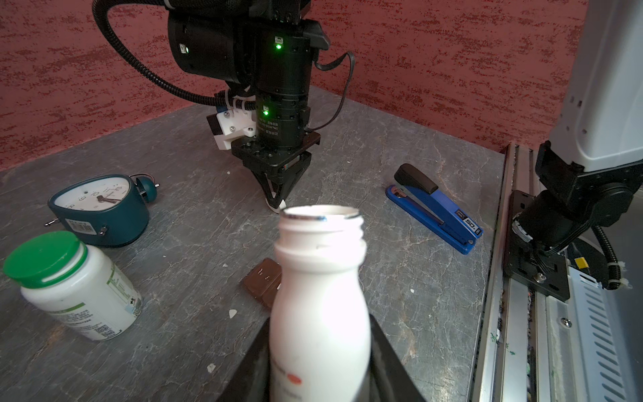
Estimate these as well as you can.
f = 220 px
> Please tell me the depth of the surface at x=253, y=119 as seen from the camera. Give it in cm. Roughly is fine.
27 cm
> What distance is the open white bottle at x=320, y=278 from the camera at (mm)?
65 mm
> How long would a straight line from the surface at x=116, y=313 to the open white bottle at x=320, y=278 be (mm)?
256 mm
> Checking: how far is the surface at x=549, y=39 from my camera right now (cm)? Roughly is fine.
45 cm
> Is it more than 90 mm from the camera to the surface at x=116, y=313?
Yes
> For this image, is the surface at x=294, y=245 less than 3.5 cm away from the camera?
No
